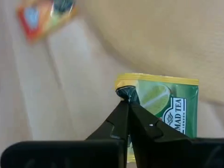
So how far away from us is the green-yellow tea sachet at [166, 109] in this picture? About 4.5 in.
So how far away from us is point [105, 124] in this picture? About 2.8 in.
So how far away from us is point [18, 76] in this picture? About 7.3 in.
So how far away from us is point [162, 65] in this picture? About 6.2 in.
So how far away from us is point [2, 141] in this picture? About 6.6 in.
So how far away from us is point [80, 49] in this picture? About 7.1 in.
